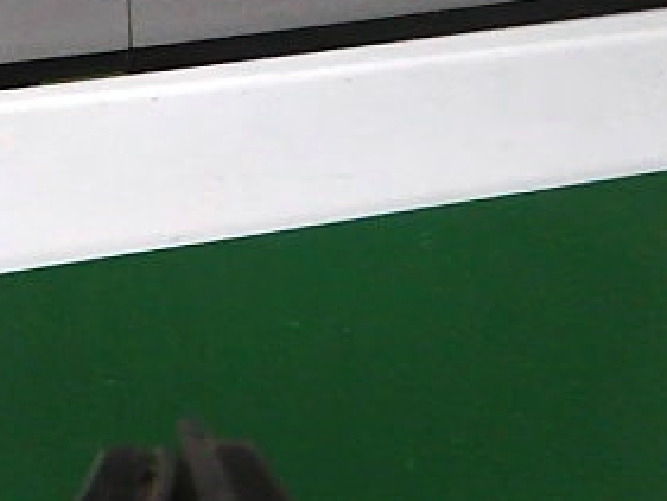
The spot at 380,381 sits 37 centimetres from the camera.
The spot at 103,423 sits 34 centimetres from the camera.
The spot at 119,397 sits 35 centimetres from the camera.
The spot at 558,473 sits 35 centimetres from the camera.
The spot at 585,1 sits 63 centimetres from the camera.
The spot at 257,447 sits 34 centimetres from the camera.
